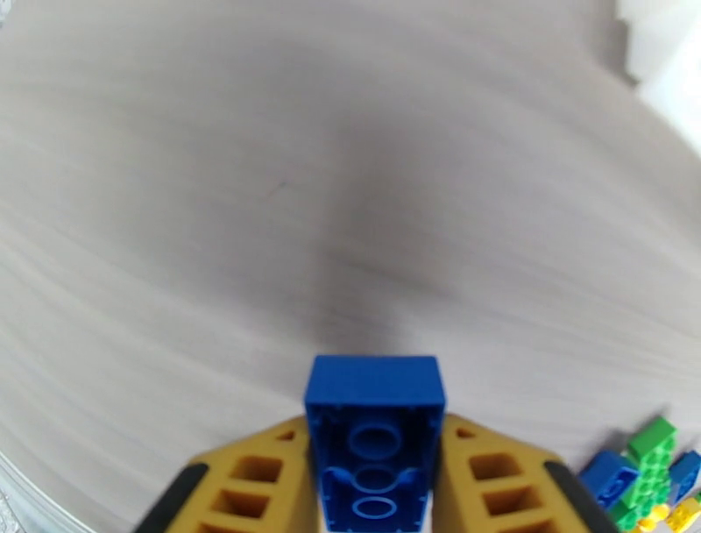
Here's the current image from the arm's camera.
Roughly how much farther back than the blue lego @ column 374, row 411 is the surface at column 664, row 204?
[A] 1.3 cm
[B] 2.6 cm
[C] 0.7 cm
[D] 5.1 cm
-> D
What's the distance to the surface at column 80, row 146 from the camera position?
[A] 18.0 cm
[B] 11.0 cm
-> B
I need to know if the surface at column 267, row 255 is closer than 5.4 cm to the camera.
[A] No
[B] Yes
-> A
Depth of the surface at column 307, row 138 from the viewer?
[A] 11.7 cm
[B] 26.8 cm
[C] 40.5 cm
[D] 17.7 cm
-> A
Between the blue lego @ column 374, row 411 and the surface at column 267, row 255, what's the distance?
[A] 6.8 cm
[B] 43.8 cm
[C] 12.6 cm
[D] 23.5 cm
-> A
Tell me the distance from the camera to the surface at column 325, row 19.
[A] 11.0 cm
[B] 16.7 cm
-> A
